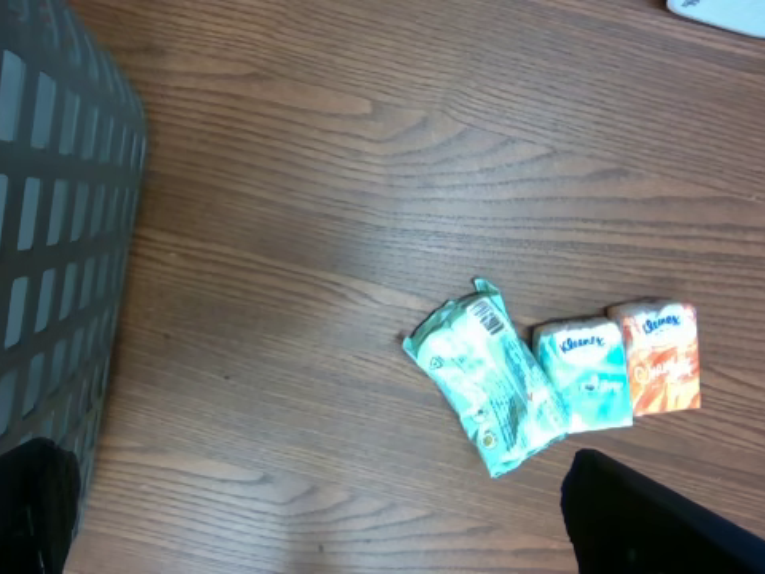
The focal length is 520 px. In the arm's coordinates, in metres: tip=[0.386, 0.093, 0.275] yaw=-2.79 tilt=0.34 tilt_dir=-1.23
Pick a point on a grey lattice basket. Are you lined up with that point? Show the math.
Grey lattice basket: at (0, 287)
Going straight down, the gripper lands at: (313, 289)
Error right in the picture ≈ -0.103 m
Error up in the picture ≈ 0.023 m
Picture right, in the arm's axes = (cos(yaw), sin(yaw)) = (cos(-2.79), sin(-2.79)) = (-0.939, -0.344)
Picture up, in the arm's axes = (-sin(yaw), cos(yaw)) = (0.344, -0.939)
Move = error right × picture right + error up × picture up = -0.103 × (-0.939, -0.344) + 0.023 × (0.344, -0.939) = (0.105, 0.014) m
Target = tip + move = (0.386, 0.093) + (0.105, 0.014) = (0.491, 0.107) m
Distance to move = √(0.105² + 0.014²) = 0.106 m
Lined up (within 0.02 m)? 0.106 ≥ 0.02, so no
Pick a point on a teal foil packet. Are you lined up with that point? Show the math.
Teal foil packet: at (464, 345)
Going straight down, the gripper lands at: (313, 289)
Error right in the picture ≈ 0.106 m
Error up in the picture ≈ -0.034 m
Picture right, in the arm's axes = (cos(yaw), sin(yaw)) = (cos(-2.79), sin(-2.79)) = (-0.939, -0.344)
Picture up, in the arm's axes = (-sin(yaw), cos(yaw)) = (0.344, -0.939)
Move = error right × picture right + error up × picture up = 0.106 × (-0.939, -0.344) + (-0.034) × (0.344, -0.939) = (-0.111, -0.005) m
Target = tip + move = (0.386, 0.093) + (-0.111, -0.005) = (0.275, 0.088) m
Distance to move = √((-0.111)² + (-0.005)²) = 0.111 m
Lined up (within 0.02 m)? 0.111 ≥ 0.02, so no
